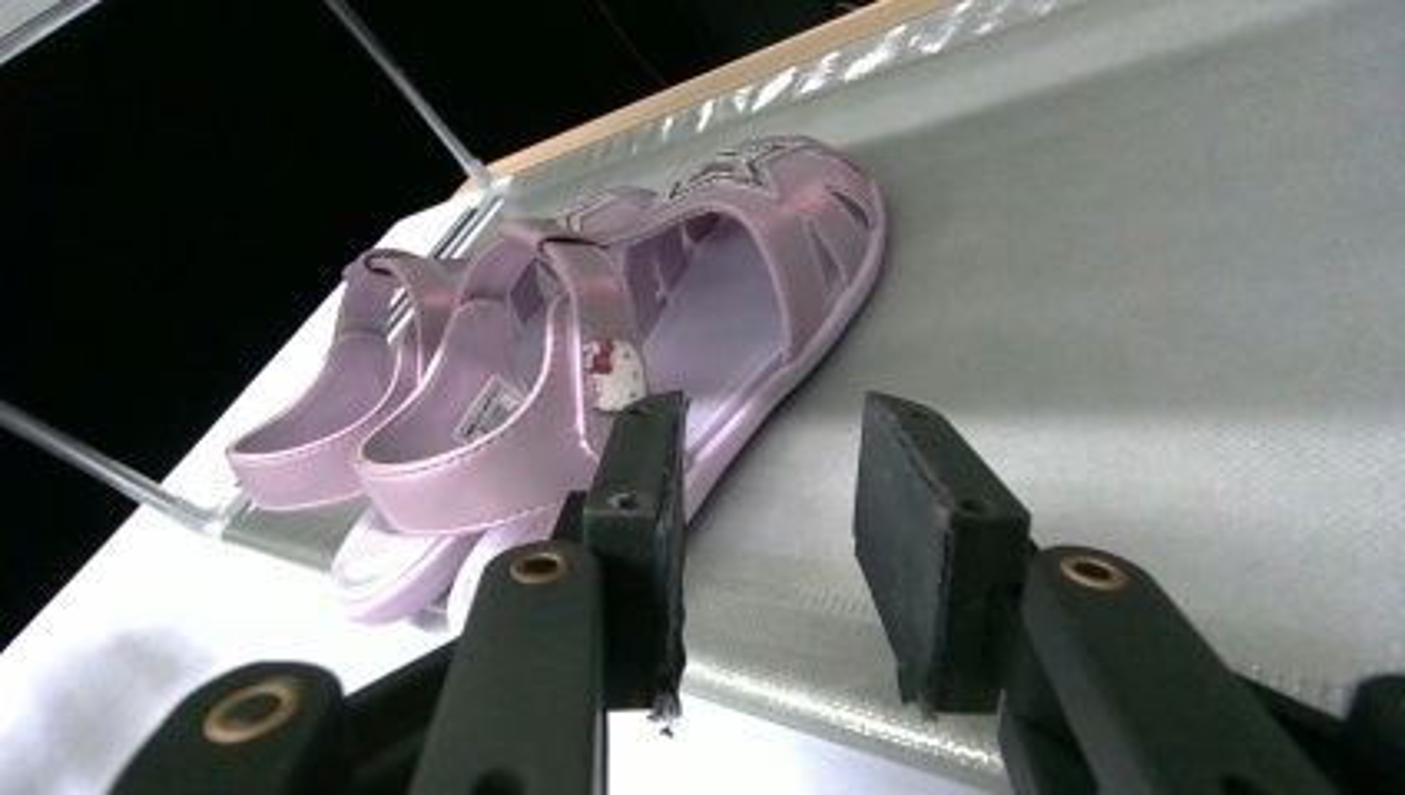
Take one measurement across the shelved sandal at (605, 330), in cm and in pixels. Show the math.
Real span: about 7.8 cm
Edges: (497, 240), (742, 444)
Span in pixels = sqrt((742 - 497)^2 + (444 - 240)^2) = 319 px
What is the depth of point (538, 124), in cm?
135.5
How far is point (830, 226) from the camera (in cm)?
19.0
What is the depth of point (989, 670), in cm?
7.6
